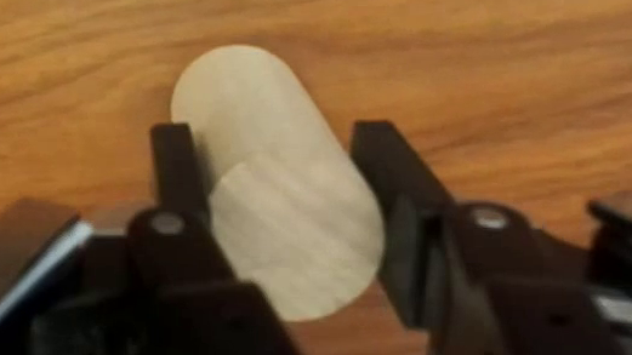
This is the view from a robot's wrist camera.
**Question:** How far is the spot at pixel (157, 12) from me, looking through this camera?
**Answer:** 20.9 cm

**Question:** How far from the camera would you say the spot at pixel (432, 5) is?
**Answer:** 20.8 cm

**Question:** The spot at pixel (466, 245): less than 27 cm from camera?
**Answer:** yes

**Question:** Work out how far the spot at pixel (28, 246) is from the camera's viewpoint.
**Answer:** 11.3 cm

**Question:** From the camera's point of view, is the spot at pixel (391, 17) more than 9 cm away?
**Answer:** yes

